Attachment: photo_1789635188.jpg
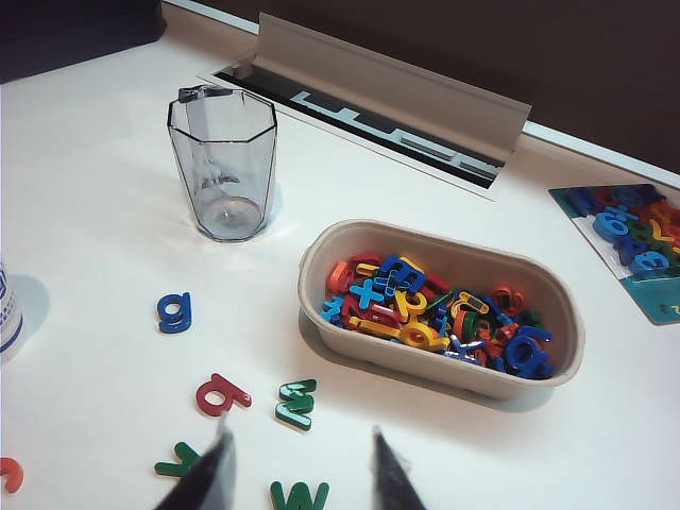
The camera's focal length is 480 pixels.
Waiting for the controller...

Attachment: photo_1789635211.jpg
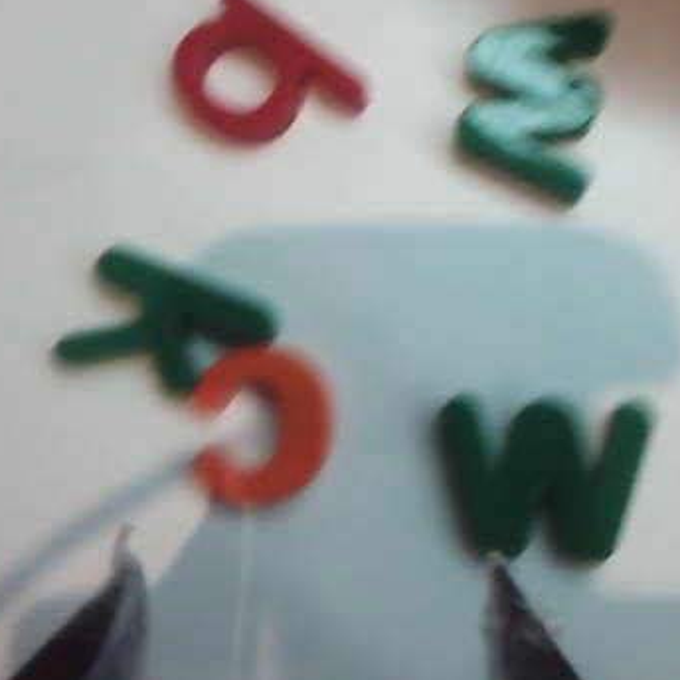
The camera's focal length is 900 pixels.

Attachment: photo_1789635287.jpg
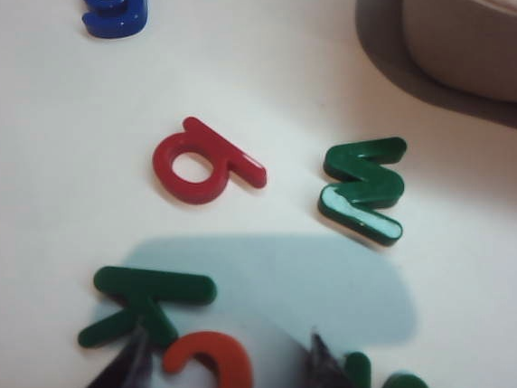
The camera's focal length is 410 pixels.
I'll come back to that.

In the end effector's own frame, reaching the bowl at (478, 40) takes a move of 6.1 cm to the right, 5.8 cm up and 4.5 cm forward.
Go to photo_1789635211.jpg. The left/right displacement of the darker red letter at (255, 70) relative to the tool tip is 1.8 cm to the left.
